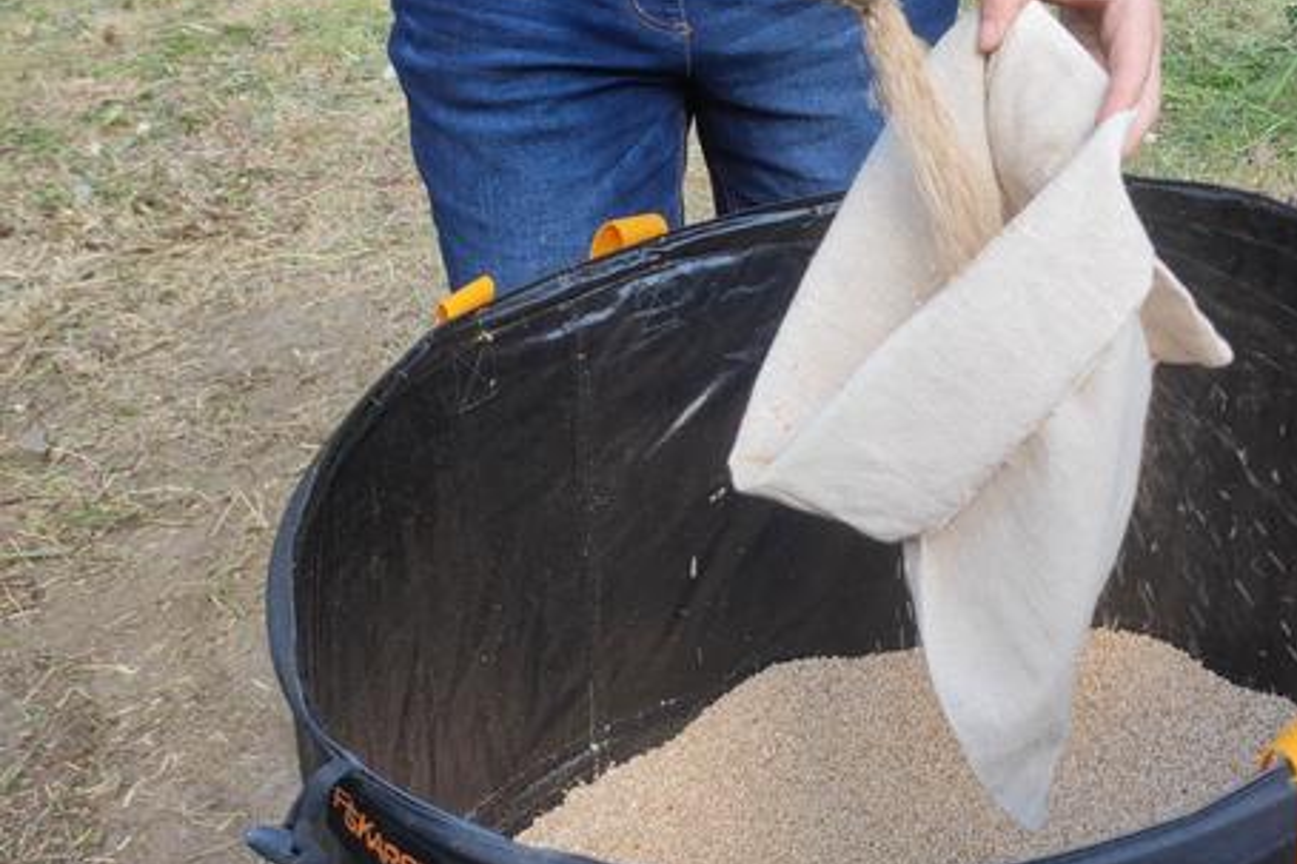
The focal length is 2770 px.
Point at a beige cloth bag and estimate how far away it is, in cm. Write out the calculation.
Location: (987, 392)
Edge pixels: (993, 796), (1027, 9)
Apparent span = √((1027 - 993)² + (796 - 9)²) = 788 px
Actual span ≈ 42.3 cm
Distance = focal length · actual span / apparent span = 2770 · 42.3 / 788 = 148.7 cm
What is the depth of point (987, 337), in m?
1.411
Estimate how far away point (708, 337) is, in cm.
194.3
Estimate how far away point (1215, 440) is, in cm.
202.2
